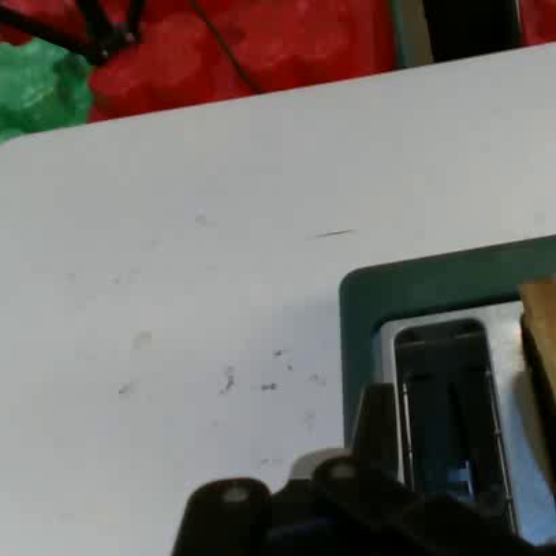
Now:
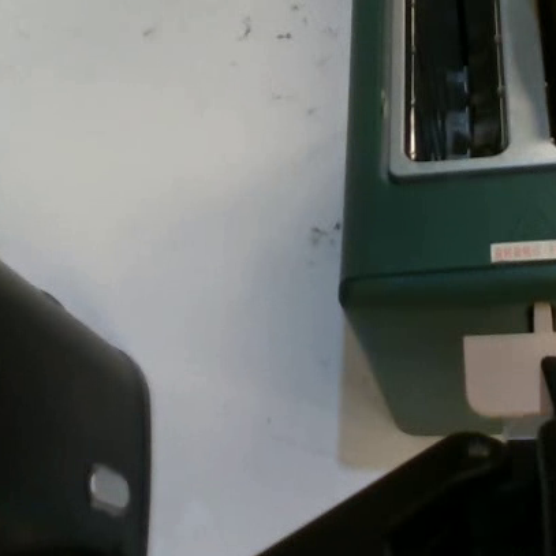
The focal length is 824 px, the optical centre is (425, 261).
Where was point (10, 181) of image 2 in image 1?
out of view
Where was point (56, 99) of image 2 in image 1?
[24, 474]
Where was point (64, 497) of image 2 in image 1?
out of view
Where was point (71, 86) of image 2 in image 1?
[40, 458]
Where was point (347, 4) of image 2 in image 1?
[333, 346]
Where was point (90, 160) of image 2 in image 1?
[59, 551]
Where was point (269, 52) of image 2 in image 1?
[253, 406]
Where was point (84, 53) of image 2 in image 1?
[55, 418]
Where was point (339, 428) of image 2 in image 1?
out of view
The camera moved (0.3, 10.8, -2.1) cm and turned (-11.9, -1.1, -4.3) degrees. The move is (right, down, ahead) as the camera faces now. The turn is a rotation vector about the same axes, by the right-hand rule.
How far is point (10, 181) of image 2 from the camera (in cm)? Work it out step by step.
Match in image 1: out of view, so can't triangulate
Depth by eye ≈ 50.7 cm
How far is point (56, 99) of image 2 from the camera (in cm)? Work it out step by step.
Match in image 1: (24, 474)
Lens distortion: small
With the camera's turn undone = (24, 474) rotated by (11.9, 1.1, 4.3) degrees = (46, 269)
Shift in y = 269 - 99 = 170 px
Pixels from centre = 269 - 261 = 8 px
Depth = (focal length · move down - pixels from centre · move ahead) / shift = (824 · 10.8 - 8 · (-2.1)) / 170 = (8899.2 - (-16.8)) / 170 = 8916 / 170 = 52.4 cm
